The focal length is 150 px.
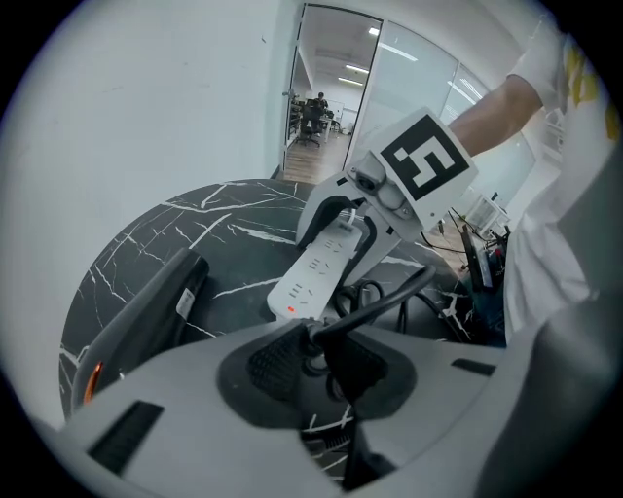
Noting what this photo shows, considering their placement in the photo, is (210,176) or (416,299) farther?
(210,176)

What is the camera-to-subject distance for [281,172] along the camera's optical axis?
6.483 ft

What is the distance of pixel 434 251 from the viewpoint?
0.289 metres

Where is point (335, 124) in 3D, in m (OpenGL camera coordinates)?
(0.623, 3.500, -3.355)

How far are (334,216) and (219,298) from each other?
181mm

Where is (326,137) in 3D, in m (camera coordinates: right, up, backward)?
(0.359, 2.954, -3.338)

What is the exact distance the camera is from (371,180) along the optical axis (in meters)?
0.114

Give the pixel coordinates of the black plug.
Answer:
(318, 334)

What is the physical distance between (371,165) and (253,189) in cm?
28.4

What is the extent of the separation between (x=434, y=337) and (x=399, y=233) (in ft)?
0.577

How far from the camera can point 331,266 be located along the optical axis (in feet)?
0.576

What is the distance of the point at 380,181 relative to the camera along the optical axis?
11.0 centimetres

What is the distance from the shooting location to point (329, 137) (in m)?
3.585

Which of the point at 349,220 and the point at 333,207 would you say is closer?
the point at 333,207

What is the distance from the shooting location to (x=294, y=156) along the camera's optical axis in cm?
252.8

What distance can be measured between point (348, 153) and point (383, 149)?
2.171 m

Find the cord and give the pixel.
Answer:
(389, 302)

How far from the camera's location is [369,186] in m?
0.125

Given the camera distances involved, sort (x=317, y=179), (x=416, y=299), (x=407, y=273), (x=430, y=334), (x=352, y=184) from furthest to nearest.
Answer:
(x=317, y=179) > (x=407, y=273) > (x=416, y=299) > (x=430, y=334) > (x=352, y=184)
